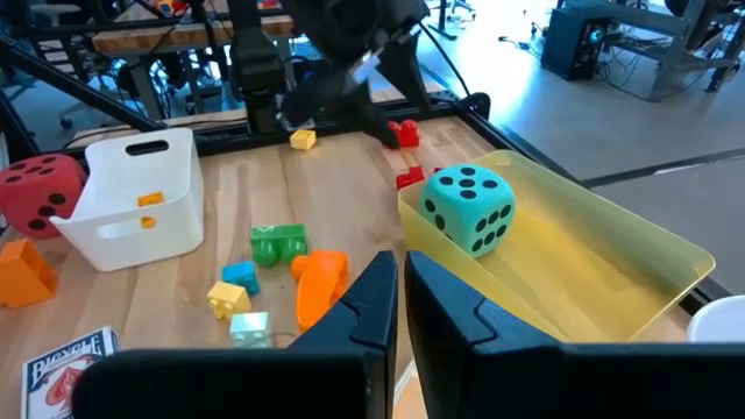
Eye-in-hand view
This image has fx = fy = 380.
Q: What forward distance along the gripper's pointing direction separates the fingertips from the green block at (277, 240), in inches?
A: 11.5
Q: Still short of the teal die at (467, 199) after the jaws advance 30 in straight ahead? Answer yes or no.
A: No.
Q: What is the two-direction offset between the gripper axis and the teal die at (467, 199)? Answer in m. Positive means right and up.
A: (0.087, -0.073)
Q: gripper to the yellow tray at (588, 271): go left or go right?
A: right
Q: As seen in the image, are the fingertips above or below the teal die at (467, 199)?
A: Below.
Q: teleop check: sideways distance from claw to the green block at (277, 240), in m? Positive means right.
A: -0.117
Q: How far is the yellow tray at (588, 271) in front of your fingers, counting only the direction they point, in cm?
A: 26.9
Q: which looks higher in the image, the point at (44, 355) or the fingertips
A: The fingertips.
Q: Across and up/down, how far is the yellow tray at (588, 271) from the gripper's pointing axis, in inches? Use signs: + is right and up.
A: (9.0, -6.2)
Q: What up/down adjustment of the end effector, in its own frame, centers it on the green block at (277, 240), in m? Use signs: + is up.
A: -0.130
